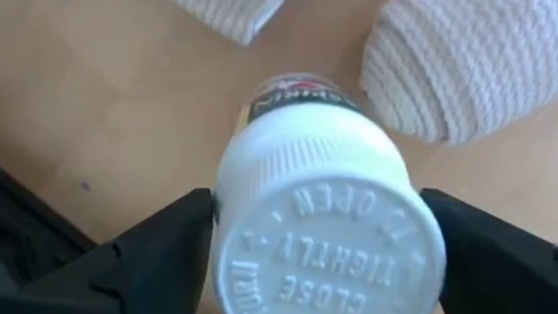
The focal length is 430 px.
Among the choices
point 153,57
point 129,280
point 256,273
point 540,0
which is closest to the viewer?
point 129,280

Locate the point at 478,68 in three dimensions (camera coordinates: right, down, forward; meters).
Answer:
(0.052, -0.023, 0.113)

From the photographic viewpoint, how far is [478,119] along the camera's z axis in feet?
0.40

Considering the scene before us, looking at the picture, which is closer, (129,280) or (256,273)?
(129,280)

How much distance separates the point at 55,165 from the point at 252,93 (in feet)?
0.28

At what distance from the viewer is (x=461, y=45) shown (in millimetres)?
112

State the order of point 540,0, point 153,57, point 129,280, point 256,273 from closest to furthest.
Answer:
1. point 129,280
2. point 256,273
3. point 540,0
4. point 153,57

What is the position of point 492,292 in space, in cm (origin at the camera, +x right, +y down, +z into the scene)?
(3.6, 2.3, 7.6)

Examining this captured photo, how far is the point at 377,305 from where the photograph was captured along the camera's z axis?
0.09m

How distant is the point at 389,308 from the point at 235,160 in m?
0.04

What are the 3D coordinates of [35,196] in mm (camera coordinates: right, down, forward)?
(-98, 16, 170)

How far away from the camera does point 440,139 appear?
130mm

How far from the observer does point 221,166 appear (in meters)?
0.10

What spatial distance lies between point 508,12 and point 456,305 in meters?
0.07

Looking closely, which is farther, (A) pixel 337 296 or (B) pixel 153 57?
(B) pixel 153 57

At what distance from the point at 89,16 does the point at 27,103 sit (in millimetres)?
42

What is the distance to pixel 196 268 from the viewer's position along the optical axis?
91mm

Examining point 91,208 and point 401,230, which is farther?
point 91,208

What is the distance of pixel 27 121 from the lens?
0.16 metres

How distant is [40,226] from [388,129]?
0.452 feet

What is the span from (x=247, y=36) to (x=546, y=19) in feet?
0.25

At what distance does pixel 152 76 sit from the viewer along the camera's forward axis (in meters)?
0.16

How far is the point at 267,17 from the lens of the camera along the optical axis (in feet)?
0.39
